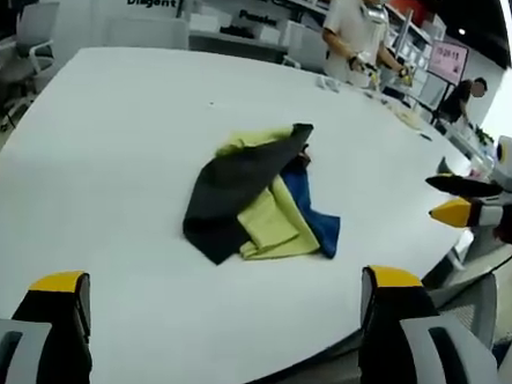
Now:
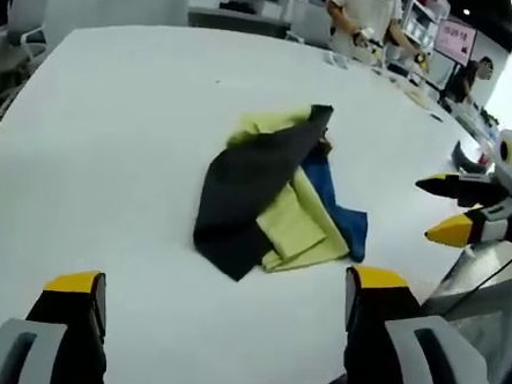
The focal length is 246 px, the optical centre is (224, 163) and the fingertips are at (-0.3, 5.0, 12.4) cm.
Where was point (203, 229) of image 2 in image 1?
[191, 222]
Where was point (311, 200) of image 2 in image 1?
[287, 203]
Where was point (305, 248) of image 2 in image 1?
[279, 242]
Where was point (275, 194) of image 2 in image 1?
[255, 197]
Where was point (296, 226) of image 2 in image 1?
[272, 223]
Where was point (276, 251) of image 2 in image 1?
[253, 242]
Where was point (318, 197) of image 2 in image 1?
[293, 201]
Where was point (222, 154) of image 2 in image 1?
[211, 163]
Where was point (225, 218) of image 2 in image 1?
[211, 214]
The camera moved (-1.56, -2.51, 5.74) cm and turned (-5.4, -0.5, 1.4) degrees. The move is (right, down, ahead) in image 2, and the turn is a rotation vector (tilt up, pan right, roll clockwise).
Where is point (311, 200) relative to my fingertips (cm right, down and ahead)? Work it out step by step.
Same point in image 1: (287, 203)
Lens distortion: too large to triangulate
Depth ≈ 31.3 cm
Right of the camera ≈ 11.7 cm
Down from the camera ≈ 5.0 cm
From the fingertips = (right, down, depth) - fingertips = (11.7, 5.0, 31.3) - (-0.3, 5.0, 12.4) = (12.0, 0.0, 18.9) cm
Between the fingers? no
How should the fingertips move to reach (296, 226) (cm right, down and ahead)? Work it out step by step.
Same point in image 1: (272, 223)
Lens distortion: small
With the camera's turn undone = (272, 223) rotated by (5.4, 0.5, -1.4) degrees = (274, 198)
Disparity in y = 198 - 226 = -28 px
Pixels from centre = 198 - 163 = 35 px
Depth = (focal length · move down - pixels from centre · move ahead) / disparity = (246 · (-2.51) - 35 · 5.74) / (-28) = (-617.46 - 200.9) / (-28) = -818.36 / (-28) = 29.2 cm
Right of the camera ≈ 9.0 cm
Down from the camera ≈ 7.8 cm
From the fingertips = (right, down, depth) - fingertips = (9.0, 7.8, 29.2) - (-0.3, 5.0, 12.4) = (9.3, 2.8, 16.8) cm
Between the fingers? no
